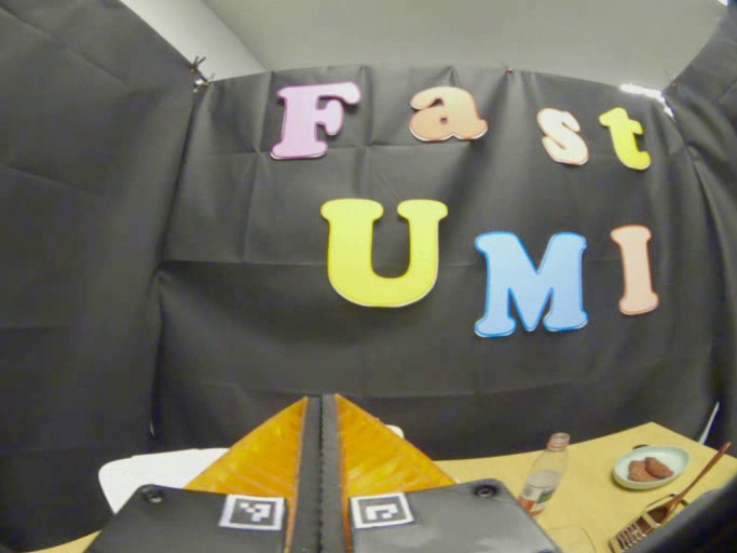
- How far is it from pixel <454, 59> over to pixel <546, 85> (m)?
= 2.044
- Estimate, in the real 3D scene, the distance from pixel <305, 266> to pixel <390, 210>. Give it in m.
= 0.294
- If I drew a straight line from pixel <247, 61> to pixel <196, 232>, how long would it be (m)?
= 2.794
- Would you say pixel <454, 59> or pixel <546, 85> is farther from the camera?
= pixel <454, 59>
- ok so pixel <196, 232> and pixel <53, 298>, which one is further away from the camera in this shot
= pixel <196, 232>
- Would you say pixel <390, 210> sits under 0.47m away from the camera? Answer yes or no.
= No.
